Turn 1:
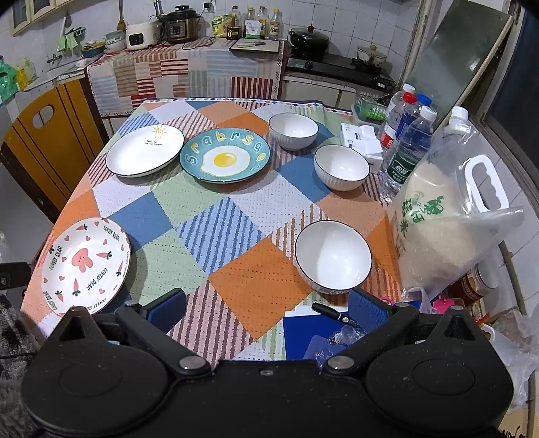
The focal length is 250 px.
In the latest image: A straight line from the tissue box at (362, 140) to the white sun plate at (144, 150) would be 543mm long.
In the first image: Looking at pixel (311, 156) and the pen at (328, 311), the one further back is pixel (311, 156).
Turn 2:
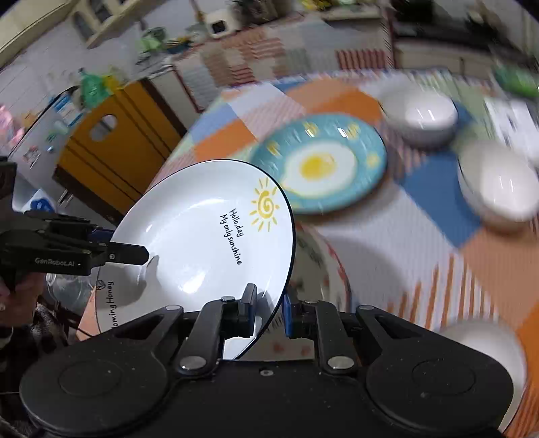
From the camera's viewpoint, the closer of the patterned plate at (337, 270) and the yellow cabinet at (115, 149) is the patterned plate.
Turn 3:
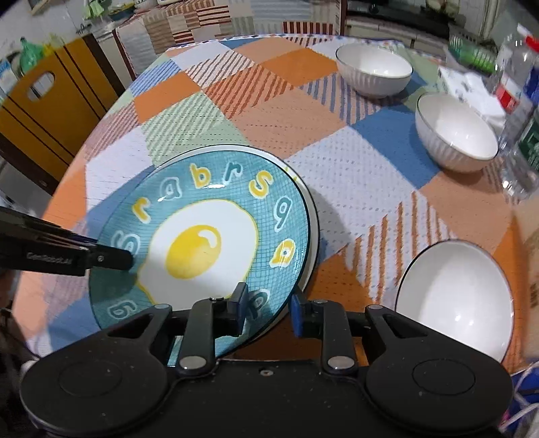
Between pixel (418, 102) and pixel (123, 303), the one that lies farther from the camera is pixel (418, 102).
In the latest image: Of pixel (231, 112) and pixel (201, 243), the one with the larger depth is pixel (231, 112).
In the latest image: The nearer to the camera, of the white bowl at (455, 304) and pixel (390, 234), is the white bowl at (455, 304).
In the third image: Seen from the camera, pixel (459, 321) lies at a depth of 164mm.
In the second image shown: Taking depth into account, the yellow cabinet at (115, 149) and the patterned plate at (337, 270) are 678mm apart.
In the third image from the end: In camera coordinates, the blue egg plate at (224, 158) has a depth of 545mm.
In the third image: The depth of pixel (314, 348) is 192mm.
